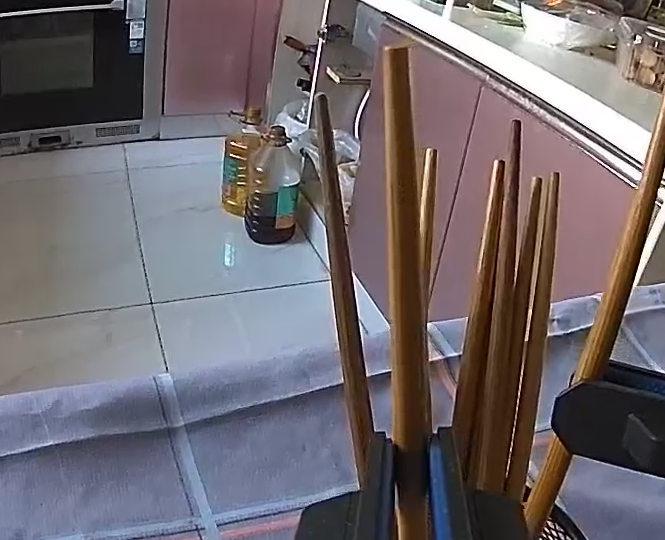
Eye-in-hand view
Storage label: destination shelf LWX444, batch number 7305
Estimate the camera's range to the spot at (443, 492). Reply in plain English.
Estimated at 0.096 m.

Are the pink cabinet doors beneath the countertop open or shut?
The pink cabinet doors beneath the countertop are shut.

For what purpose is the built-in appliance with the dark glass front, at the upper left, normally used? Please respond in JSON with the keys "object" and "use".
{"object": "built-in kitchen appliance with a dark glass front", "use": "processing items placed inside it, such as heating food or sanitising dishes"}

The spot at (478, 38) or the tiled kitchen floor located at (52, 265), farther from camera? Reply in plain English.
It's the tiled kitchen floor located at (52, 265).

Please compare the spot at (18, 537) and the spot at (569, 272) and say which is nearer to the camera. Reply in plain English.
The spot at (18, 537), by the look of it.

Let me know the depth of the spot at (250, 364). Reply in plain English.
The camera is 0.356 m from the spot at (250, 364).

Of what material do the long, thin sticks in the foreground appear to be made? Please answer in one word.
Wood

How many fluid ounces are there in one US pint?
16 fluid ounces

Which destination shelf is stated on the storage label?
The destination shelf stated on the label is LWX444.

